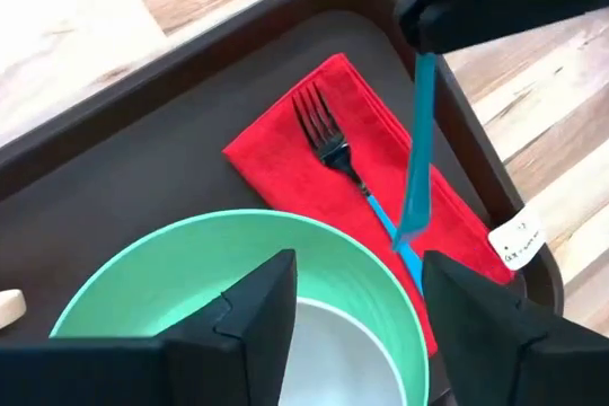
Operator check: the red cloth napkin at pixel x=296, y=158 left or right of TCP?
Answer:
Left.
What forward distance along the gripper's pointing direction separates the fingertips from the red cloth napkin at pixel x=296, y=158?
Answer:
16.8 centimetres.
